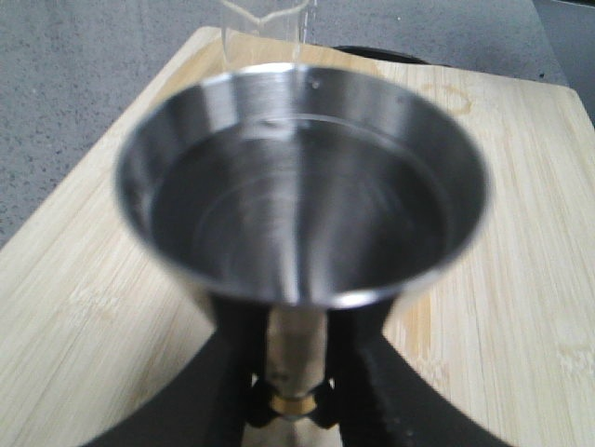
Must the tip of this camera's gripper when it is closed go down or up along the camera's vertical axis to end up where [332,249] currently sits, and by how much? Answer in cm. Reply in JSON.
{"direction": "up", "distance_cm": 2.3}

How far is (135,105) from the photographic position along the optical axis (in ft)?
0.878

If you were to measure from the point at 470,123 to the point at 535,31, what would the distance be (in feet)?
0.801

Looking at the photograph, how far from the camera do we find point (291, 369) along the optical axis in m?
0.081

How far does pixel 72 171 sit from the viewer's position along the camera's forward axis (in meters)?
0.223

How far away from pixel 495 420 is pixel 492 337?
32 millimetres

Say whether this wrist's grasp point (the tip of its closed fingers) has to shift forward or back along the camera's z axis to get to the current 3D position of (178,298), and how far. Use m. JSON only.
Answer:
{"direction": "forward", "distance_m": 0.062}

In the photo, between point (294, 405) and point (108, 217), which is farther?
point (108, 217)

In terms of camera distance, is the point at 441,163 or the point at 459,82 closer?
the point at 441,163

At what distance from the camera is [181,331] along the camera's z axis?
16.8 cm

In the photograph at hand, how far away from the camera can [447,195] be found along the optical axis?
8.7cm

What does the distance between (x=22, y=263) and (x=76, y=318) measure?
0.122 ft

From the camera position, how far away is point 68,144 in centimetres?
26.5

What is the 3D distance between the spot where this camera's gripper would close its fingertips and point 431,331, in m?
0.081

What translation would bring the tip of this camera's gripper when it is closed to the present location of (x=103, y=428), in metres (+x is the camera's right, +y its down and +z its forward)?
(-0.060, 0.036, 0.027)

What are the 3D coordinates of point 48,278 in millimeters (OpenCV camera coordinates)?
(-97, 29, 180)

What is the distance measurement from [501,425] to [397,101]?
12.0 cm

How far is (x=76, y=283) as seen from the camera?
0.179m

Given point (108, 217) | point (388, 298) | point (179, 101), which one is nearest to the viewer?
point (388, 298)

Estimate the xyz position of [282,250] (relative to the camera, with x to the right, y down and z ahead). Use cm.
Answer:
(-0.4, 1.0, 10.2)

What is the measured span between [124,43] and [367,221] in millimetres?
324

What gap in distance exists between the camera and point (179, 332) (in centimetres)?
16.8

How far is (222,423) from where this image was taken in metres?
0.068

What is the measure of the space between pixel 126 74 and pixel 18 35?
102 mm

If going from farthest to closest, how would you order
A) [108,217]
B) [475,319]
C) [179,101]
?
[108,217], [475,319], [179,101]

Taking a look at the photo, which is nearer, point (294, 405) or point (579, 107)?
point (294, 405)

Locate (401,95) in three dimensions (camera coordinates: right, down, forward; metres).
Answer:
(0.021, -0.022, 0.095)
